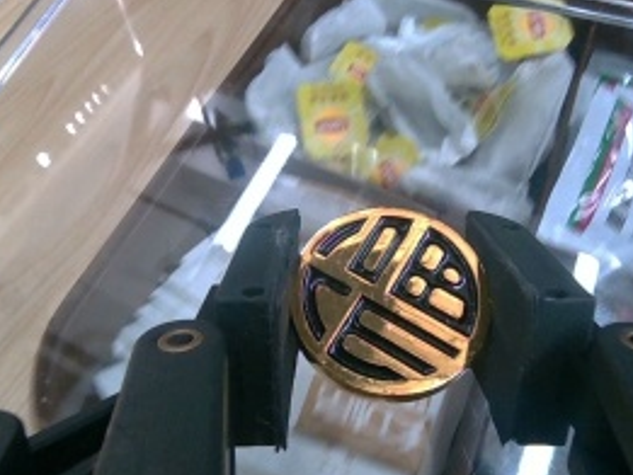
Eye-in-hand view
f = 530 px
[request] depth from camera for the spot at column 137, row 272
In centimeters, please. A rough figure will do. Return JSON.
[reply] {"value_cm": 19}
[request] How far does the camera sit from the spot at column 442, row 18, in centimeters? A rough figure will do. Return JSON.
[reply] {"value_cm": 25}
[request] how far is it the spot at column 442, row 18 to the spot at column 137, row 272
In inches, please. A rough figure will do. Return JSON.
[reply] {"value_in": 7}
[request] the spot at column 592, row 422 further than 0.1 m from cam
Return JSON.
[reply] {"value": false}
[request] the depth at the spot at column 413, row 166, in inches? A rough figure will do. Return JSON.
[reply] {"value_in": 8}
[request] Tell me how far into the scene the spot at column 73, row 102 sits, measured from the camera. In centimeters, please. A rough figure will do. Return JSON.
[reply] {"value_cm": 29}
